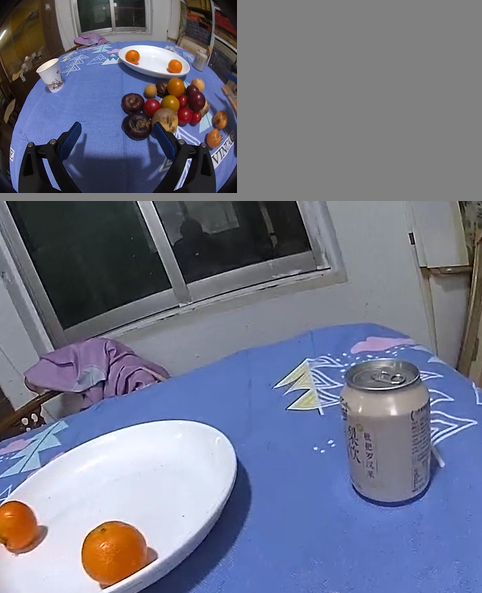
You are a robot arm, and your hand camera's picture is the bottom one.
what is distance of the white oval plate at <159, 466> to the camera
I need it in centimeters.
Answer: 39.0
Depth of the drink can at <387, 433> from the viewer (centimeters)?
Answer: 24.6
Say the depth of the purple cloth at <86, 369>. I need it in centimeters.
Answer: 113.3
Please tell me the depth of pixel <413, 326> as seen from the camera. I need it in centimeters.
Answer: 141.0
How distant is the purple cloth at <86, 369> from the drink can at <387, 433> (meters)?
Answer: 1.050
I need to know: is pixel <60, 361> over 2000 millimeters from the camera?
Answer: no
